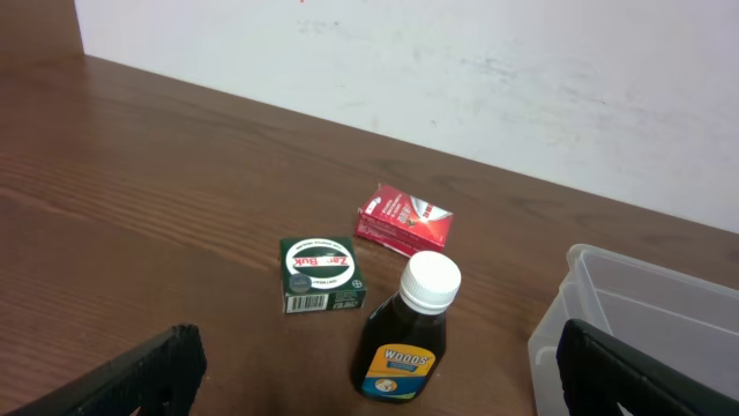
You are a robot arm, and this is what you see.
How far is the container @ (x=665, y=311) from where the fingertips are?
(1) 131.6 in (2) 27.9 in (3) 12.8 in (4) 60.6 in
3
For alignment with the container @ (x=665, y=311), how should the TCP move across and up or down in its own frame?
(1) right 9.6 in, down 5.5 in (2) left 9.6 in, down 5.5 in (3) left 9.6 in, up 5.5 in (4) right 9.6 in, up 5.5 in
1
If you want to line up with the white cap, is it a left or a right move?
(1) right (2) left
1
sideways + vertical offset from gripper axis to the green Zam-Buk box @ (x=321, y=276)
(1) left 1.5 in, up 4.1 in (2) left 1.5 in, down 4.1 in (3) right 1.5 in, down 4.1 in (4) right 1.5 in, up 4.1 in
2
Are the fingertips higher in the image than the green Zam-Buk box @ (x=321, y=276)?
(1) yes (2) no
2
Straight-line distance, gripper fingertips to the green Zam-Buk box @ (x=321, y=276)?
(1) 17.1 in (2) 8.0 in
2
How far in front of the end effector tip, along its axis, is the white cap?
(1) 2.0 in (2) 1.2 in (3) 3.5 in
3
